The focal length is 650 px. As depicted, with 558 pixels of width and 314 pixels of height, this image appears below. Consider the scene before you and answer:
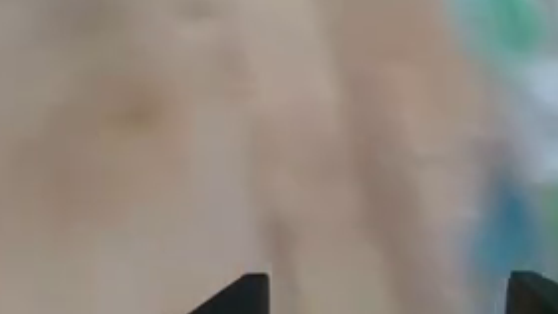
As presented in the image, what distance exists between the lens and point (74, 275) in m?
0.269

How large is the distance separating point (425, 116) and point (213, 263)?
0.134 metres

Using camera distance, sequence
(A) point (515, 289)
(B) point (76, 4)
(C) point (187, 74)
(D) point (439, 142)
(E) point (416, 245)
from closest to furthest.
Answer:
1. (A) point (515, 289)
2. (E) point (416, 245)
3. (D) point (439, 142)
4. (C) point (187, 74)
5. (B) point (76, 4)

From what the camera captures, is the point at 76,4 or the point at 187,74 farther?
the point at 76,4

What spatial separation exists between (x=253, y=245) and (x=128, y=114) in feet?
0.335

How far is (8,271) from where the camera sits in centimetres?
27.0

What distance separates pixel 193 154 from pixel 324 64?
0.303 feet

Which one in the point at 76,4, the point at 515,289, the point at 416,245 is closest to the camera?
the point at 515,289

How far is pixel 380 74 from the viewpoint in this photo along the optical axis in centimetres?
34.9

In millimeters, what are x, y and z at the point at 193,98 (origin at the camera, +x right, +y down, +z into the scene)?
(-43, -30, 337)

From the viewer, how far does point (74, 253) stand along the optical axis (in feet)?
0.903

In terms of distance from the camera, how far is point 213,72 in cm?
35.0

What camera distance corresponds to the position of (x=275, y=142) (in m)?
0.316

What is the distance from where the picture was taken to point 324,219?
0.935 feet

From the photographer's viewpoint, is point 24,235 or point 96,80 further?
point 96,80

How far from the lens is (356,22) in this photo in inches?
14.88

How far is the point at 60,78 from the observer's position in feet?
1.141

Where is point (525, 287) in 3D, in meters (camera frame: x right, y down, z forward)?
(0.038, 0.020, 0.095)

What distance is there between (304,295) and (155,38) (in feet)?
0.597

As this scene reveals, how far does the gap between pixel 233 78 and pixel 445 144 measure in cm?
11.7

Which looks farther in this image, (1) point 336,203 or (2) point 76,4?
(2) point 76,4

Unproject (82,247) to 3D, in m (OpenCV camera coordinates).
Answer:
(-0.083, 0.039, 0.278)

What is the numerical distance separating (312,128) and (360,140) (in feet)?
0.081
